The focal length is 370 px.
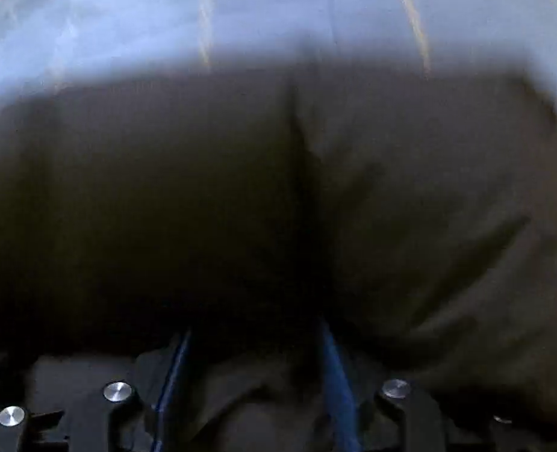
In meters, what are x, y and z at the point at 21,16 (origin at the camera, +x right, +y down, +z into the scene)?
(-0.329, -0.274, 0.334)

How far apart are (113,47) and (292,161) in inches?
9.75

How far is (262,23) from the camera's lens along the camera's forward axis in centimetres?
22.8

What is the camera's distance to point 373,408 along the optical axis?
0.074 meters

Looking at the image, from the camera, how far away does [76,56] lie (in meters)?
0.270

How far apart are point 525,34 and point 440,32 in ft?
0.200

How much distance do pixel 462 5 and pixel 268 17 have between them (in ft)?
0.439

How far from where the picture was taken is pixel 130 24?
0.864 feet

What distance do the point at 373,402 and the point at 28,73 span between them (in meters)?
0.395

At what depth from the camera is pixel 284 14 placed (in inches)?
8.89

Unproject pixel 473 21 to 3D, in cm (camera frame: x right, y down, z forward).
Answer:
(12.5, -12.9, 18.4)

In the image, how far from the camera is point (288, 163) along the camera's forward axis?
0.103 meters

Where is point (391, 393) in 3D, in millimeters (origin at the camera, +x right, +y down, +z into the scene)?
(26, 38, 75)

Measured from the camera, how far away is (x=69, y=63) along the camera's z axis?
27.0cm

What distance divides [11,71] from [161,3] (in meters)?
0.195

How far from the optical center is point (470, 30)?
183 mm

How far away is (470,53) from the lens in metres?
0.179
